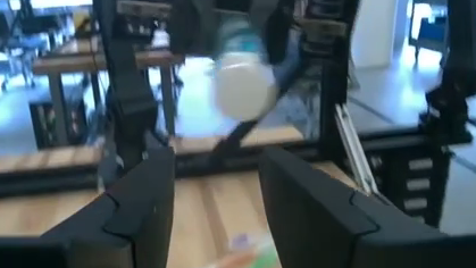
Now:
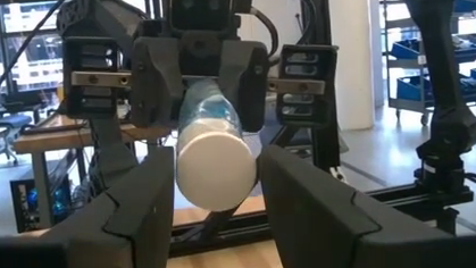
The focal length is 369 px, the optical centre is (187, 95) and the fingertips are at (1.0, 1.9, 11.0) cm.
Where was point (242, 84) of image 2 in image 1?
[270, 22]
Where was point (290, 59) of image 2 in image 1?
[316, 0]
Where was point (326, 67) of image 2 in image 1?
[349, 10]
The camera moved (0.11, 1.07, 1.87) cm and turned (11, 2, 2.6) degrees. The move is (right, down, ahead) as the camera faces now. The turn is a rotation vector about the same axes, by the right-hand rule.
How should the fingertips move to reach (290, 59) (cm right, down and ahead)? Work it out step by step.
Same point in image 1: (316, 0)
Lens distortion: small
With the camera's turn undone = (316, 0) rotated by (-11, -2, -2.6) degrees = (295, 68)
Disparity in y = 68 - 59 = 9 px, too small to triangulate
Estimated depth ≈ 25.7 cm
Right of the camera = (x - centre x) × depth / focal length = (290 - 187) × 25.7 / 369 = 7.2 cm
Down from the camera = (y - centre y) × depth / focal length = (59 - 95) × 25.7 / 369 = -2.5 cm
From the fingertips = (right, down, depth) - fingertips = (7.2, -2.5, 25.7) - (1.0, 1.9, 11.0) = (6.2, -4.4, 14.7) cm
Would the fingertips close on that exact spot? no
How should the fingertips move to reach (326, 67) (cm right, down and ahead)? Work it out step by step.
Same point in image 1: (349, 10)
Lens distortion: small
With the camera's turn undone = (349, 10) rotated by (-11, -2, -2.6) degrees = (328, 76)
Disparity in y = 76 - 67 = 9 px, too small to triangulate
Estimated depth ≈ 25.7 cm
Right of the camera = (x - centre x) × depth / focal length = (326 - 187) × 25.7 / 369 = 9.7 cm
Down from the camera = (y - centre y) × depth / focal length = (67 - 95) × 25.7 / 369 = -2.0 cm
From the fingertips = (right, down, depth) - fingertips = (9.7, -2.0, 25.7) - (1.0, 1.9, 11.0) = (8.7, -3.9, 14.7) cm
Would the fingertips close on that exact spot? no
